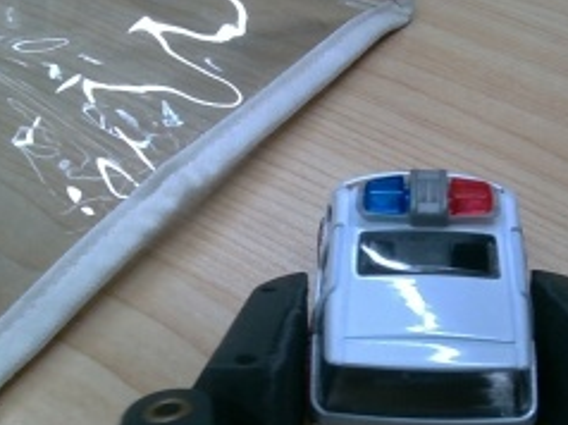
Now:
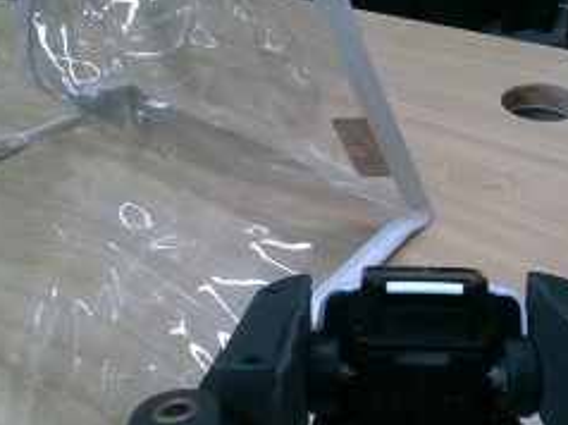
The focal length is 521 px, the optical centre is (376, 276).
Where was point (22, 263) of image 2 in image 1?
out of view
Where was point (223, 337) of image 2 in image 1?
[114, 171]
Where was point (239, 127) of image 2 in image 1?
out of view
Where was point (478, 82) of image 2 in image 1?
out of view
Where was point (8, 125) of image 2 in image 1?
out of view
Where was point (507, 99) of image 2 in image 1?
out of view
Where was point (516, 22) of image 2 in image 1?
out of view
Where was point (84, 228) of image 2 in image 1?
out of view
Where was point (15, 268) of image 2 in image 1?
out of view
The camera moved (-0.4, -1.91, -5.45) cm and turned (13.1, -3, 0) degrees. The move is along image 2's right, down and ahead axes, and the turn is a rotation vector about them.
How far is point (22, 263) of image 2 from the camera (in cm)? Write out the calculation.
Same point in image 1: out of view, so can't triangulate
Depth by eye ~ 23.5 cm
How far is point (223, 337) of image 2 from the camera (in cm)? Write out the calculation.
Same point in image 1: (114, 171)
Lens distortion: small
Without the rotation = (114, 171) rotated by (-13.1, 3, 0) degrees = (152, 293)
Disparity in x = 152 - 223 = -71 px
Pixels from centre = 152 - 376 = -224 px
Depth = (focal length * move right - pixels from centre * move ahead) / disparity = (521 * (-0.4) - (-224) * (-5.45)) / (-71) = (-208.4 - 1220.8) / (-71) = -1429.2 / (-71) = 20.1 cm
